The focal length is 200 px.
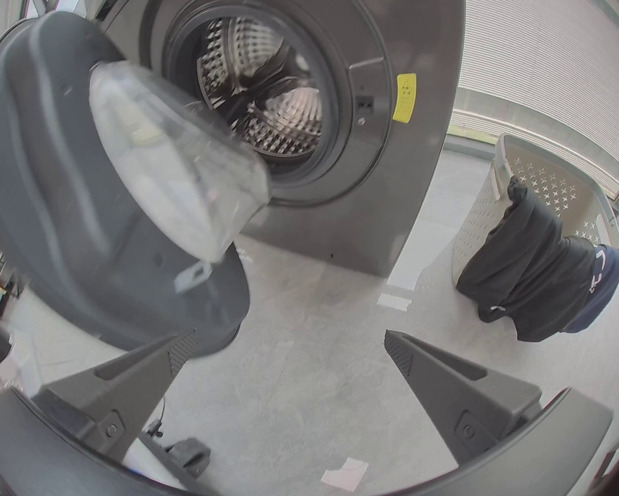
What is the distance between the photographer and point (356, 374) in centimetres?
46.0

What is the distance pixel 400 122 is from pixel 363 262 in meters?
0.38

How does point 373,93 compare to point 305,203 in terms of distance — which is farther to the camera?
point 305,203

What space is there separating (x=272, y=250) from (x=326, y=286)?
0.22 meters

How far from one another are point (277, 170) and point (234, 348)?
49.1 cm

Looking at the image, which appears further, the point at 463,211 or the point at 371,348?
the point at 463,211

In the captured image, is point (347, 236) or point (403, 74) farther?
point (347, 236)

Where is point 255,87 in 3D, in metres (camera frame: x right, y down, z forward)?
(-0.154, -0.486, 0.489)

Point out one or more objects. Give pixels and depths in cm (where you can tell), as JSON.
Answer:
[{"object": "drum", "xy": [261, 95], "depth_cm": 51.0}, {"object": "black garment", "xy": [534, 259]}]

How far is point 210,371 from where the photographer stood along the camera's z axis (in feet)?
1.62

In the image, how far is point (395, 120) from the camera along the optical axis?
202 mm

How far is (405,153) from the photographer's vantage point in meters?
0.23

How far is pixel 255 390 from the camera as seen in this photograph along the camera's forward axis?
464mm

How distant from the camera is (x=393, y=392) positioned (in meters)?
0.42

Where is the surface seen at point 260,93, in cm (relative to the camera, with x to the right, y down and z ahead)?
(-14.0, -47.3, 50.4)

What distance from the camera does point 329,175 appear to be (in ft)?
1.06

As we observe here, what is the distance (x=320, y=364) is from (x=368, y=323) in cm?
16.1

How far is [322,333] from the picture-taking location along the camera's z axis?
524 millimetres
